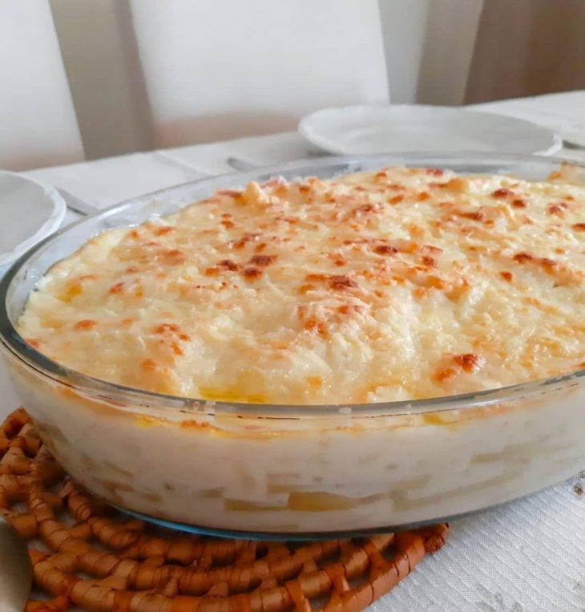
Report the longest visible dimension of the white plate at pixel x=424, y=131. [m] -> 0.270
